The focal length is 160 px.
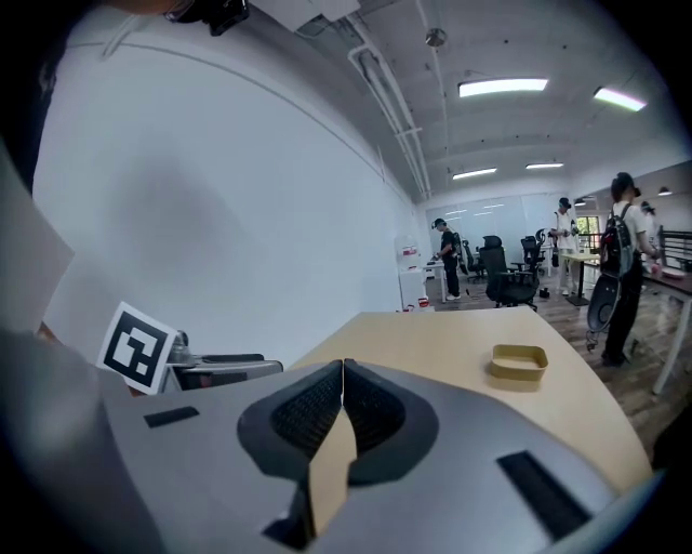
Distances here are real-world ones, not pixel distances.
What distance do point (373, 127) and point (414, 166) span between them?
1013mm

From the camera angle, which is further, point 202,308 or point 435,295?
point 435,295

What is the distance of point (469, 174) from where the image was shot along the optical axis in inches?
116.15

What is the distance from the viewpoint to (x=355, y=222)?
44.91 inches

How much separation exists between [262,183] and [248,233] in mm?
217

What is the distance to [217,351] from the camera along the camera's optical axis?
1.205ft

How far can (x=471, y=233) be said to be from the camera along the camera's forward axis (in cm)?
367.9

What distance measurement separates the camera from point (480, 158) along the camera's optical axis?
9.827 ft

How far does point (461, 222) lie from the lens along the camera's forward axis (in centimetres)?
376.4

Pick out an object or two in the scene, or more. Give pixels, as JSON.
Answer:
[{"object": "tan rectangular tray", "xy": [518, 363]}]

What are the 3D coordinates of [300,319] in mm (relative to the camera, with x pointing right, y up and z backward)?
(-193, -176, -651)

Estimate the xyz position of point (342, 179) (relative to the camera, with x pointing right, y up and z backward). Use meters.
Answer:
(-0.031, 0.691, -1.046)

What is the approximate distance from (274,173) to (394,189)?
2.269 m

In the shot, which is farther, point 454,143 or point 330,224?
point 454,143

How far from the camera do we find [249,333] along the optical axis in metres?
0.460

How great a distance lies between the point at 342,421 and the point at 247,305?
42.5 centimetres

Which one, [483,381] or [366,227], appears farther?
[366,227]

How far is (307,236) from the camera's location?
732 millimetres
